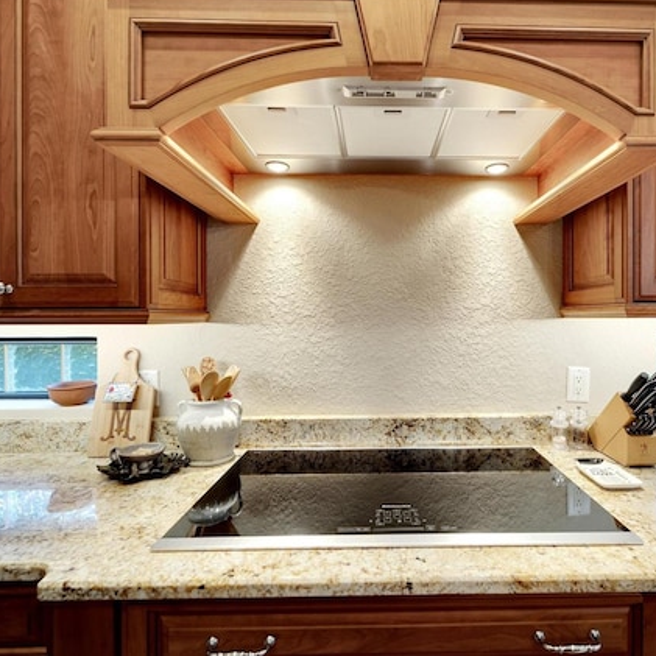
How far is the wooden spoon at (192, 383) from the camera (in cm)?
138.1
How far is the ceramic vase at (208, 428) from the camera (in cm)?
134.5
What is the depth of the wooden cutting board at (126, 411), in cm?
146.7
